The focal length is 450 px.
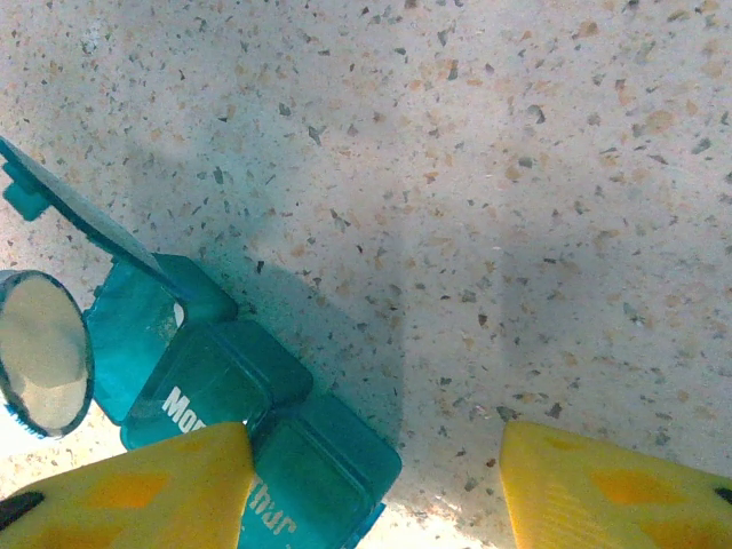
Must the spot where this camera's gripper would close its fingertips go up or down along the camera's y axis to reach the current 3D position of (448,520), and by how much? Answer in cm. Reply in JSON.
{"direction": "down", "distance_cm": 2.1}

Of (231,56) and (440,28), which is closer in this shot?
(440,28)

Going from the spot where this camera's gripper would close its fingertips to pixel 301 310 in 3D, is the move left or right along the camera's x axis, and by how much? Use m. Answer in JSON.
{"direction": "left", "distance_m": 0.019}

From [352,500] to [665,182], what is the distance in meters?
0.089

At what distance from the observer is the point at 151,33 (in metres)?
0.137

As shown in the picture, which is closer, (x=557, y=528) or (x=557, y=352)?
(x=557, y=528)

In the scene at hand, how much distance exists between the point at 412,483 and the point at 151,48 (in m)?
0.146

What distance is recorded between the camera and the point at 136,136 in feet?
0.454

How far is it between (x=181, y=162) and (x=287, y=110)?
0.038 meters

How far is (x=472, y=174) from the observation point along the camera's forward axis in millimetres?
101

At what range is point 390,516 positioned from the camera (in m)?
0.107

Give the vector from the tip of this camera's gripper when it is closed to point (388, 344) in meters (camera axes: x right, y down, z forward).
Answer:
(0.004, -0.019, 0.015)

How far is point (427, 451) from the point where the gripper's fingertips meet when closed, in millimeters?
17

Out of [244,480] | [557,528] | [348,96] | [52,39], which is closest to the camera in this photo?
[557,528]

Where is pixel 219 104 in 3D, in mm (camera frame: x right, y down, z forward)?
(-42, -50, 127)

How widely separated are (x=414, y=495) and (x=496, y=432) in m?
0.025

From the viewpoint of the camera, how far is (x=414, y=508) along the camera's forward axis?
0.344ft

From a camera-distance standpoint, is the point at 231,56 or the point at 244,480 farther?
the point at 231,56

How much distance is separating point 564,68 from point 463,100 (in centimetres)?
2.2

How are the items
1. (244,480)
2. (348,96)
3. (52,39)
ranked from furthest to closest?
(52,39)
(348,96)
(244,480)

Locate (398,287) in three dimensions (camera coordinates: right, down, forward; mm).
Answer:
(7, 2, 107)

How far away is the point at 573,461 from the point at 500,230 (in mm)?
49

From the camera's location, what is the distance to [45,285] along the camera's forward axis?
9.2 centimetres

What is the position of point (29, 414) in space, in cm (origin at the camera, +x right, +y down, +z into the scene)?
(-6.1, 2.5, 8.0)

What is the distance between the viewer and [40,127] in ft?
0.508

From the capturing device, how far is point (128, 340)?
0.108 m

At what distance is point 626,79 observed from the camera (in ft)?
0.296
